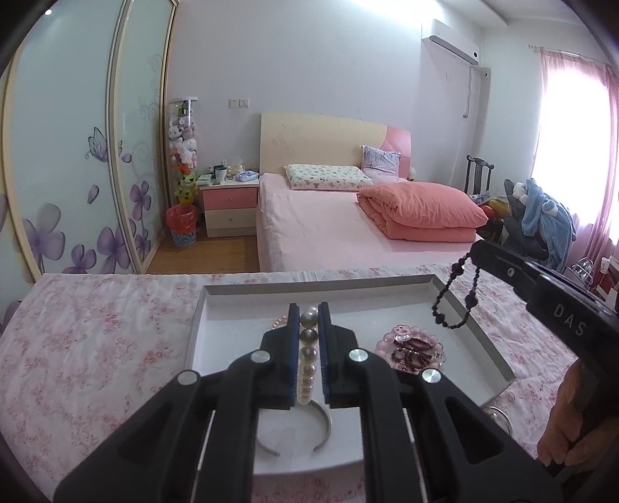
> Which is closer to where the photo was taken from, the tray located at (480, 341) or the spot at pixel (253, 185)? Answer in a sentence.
Between the tray located at (480, 341) and the spot at pixel (253, 185), the one more in the foreground is the tray located at (480, 341).
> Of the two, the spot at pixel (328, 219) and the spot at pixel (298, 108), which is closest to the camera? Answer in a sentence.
Out of the spot at pixel (328, 219) and the spot at pixel (298, 108), closest to the camera is the spot at pixel (328, 219).
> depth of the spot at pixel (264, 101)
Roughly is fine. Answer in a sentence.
The spot at pixel (264, 101) is at a depth of 6 feet.
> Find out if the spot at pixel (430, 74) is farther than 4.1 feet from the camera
yes
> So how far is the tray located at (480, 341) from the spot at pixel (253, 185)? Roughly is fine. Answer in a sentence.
The 3D distance between the tray located at (480, 341) and the spot at pixel (253, 185) comes to 6 feet.
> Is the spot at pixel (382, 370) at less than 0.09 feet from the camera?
no
